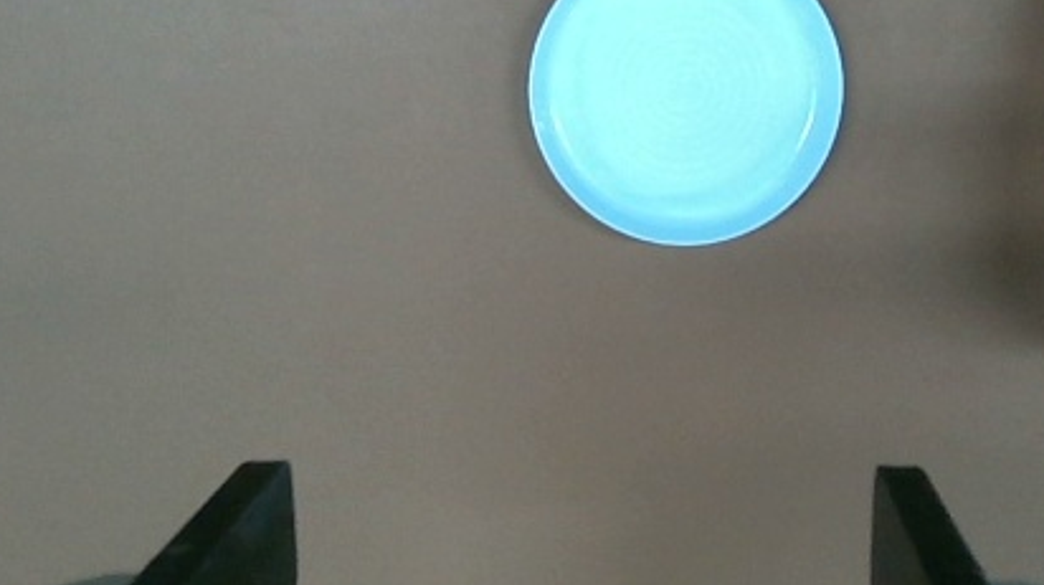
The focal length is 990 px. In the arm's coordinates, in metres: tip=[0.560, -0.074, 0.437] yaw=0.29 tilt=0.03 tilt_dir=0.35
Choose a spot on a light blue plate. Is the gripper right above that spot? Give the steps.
Light blue plate: pixel (682, 74)
Spot straight below the gripper: (605, 192)
Offset right in the image: about 0.049 m
Offset up in the image: about 0.070 m
Image right, in the arm's axes = (cos(yaw), sin(yaw)) = (cos(0.29), sin(0.29)) = (0.958, 0.286)
Image up, in the arm's axes = (-sin(yaw), cos(yaw)) = (-0.286, 0.958)
Move = offset right * image right + offset up * image up = 0.049 * (0.958, 0.286) + 0.070 * (-0.286, 0.958) = (0.027, 0.081) m
Goal = tip + move = (0.560, -0.074) + (0.027, 0.081) = (0.587, 0.007) m
Distance to move = sqrt(0.027^2 + 0.081^2) = 0.085 m
Lined up (within 0.02 m)? 0.085 >= 0.02, so no
